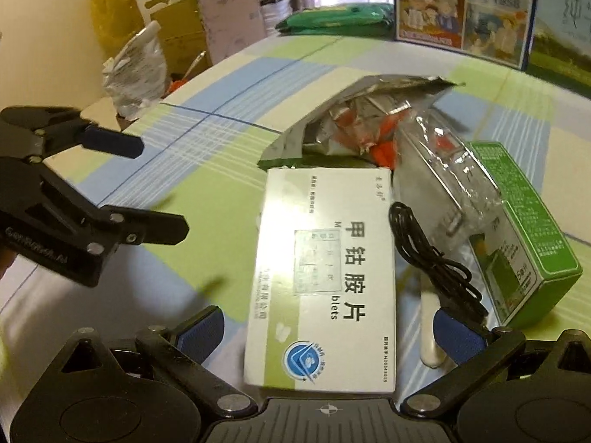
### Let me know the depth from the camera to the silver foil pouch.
I'd say 24.5 cm.

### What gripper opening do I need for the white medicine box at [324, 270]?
About 6.8 cm, judging by the image.

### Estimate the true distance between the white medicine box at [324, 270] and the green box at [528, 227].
Roughly 10.7 cm in a straight line.

